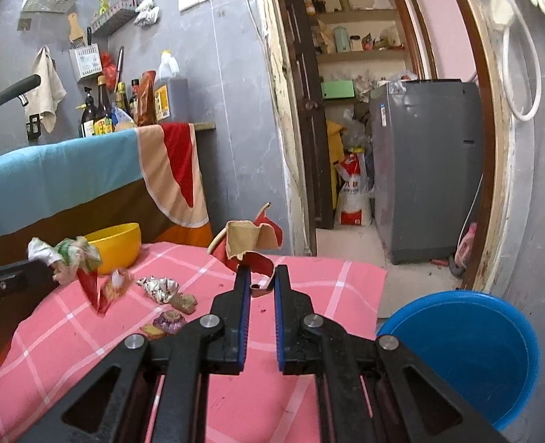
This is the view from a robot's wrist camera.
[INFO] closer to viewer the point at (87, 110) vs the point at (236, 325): the point at (236, 325)
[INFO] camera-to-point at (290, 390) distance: 155 millimetres
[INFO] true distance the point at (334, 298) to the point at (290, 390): 118 millimetres
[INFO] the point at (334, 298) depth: 251 millimetres
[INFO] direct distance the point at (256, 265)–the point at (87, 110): 931 millimetres
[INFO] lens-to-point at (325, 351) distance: 64 millimetres
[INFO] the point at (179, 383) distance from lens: 50 millimetres
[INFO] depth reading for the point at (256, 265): 123 millimetres
